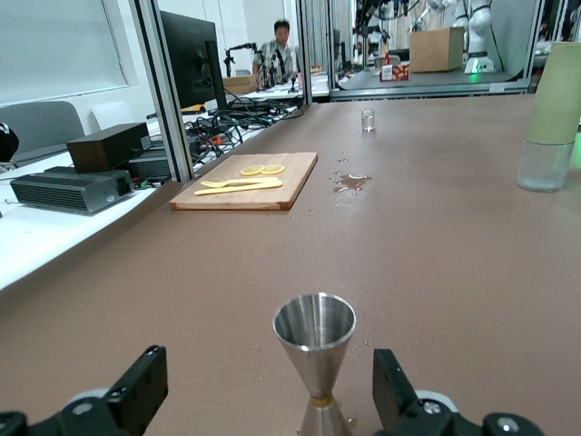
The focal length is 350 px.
(1) Give me the range from the camera to point x=248, y=133. [inches] Round it. Leave out the unit.
Solution: 52
(2) Let me know the depth of point x=481, y=293. [inches] Round it. Leave out the unit.
Solution: 15
(3) Which would the camera see as farther away: point x=403, y=239 or point x=267, y=113?
Solution: point x=267, y=113
